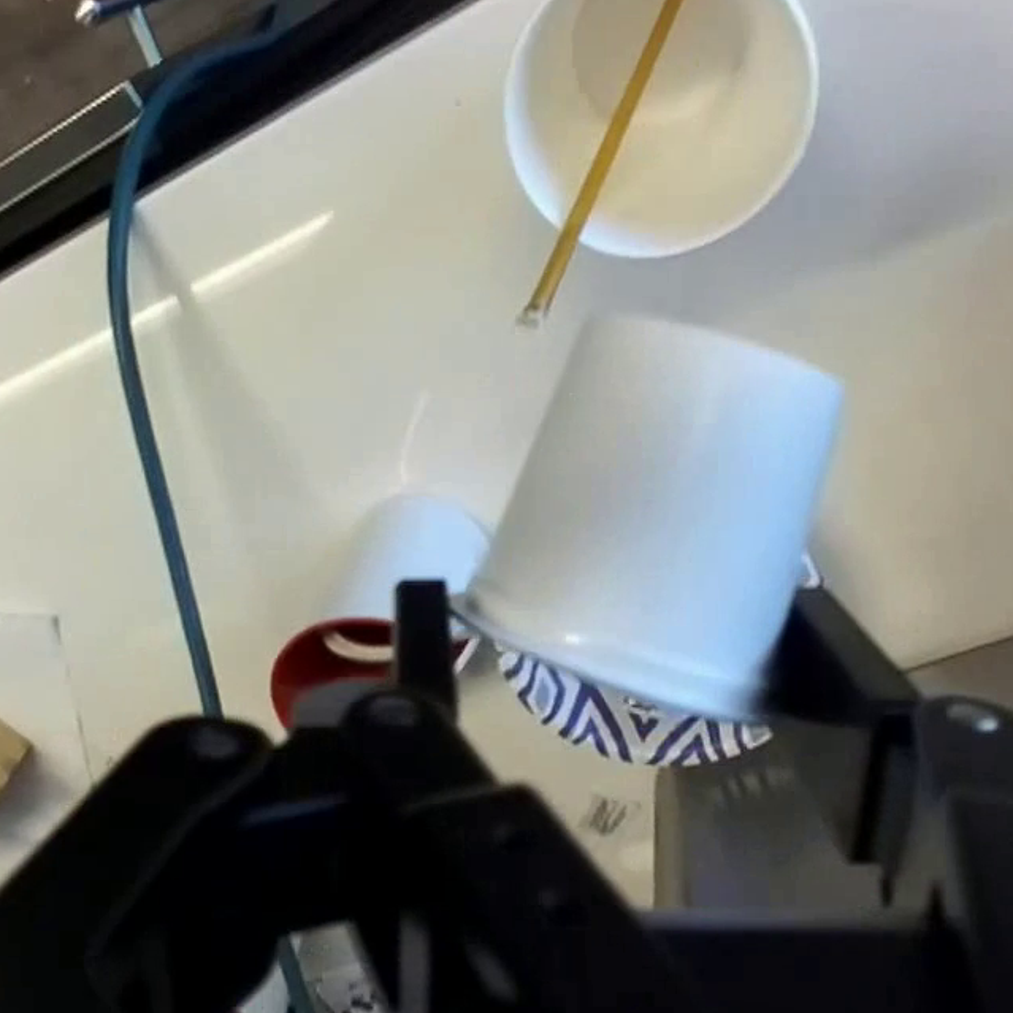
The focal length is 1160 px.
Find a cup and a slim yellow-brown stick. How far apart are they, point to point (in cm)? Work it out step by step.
Cup: pixel (631, 587), depth ≈ 16.0 cm
Slim yellow-brown stick: pixel (660, 40), depth ≈ 40.0 cm
Offset across the image ≈ 18.8 cm
Depth offset = 40.0 - 16.0 = 24.0 cm
Total distance = √(offset across the image² + depth offset²) = √(18.8² + 24.0²) = 30.5 cm
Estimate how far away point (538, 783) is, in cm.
63.0
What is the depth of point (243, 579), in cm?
59.3
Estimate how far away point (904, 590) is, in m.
0.527
